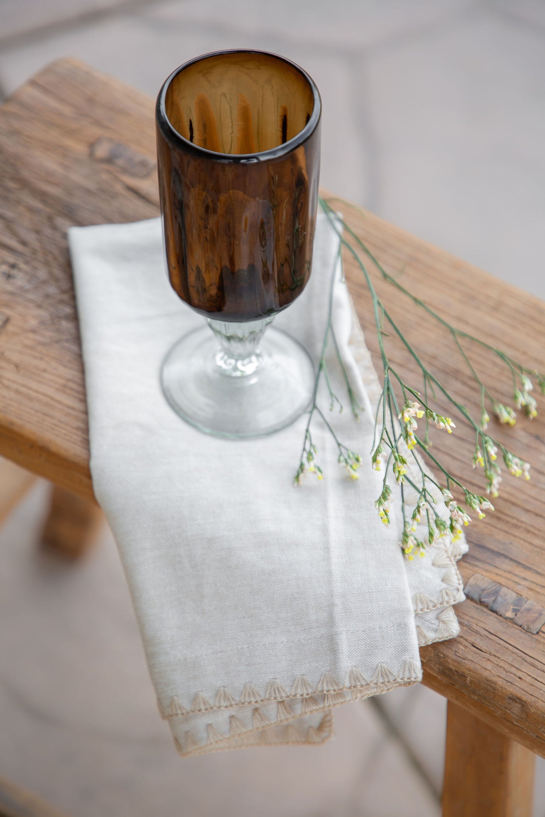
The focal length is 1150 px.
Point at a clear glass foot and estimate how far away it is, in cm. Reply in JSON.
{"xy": [238, 378], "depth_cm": 65.5}
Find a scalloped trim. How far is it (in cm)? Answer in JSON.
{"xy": [299, 693], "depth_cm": 55.6}
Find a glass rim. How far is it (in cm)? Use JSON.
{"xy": [237, 158], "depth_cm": 49.7}
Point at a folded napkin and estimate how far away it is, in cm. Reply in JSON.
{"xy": [244, 521], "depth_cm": 58.9}
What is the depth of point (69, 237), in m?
0.69
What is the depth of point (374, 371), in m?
0.64
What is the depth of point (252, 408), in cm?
63.8
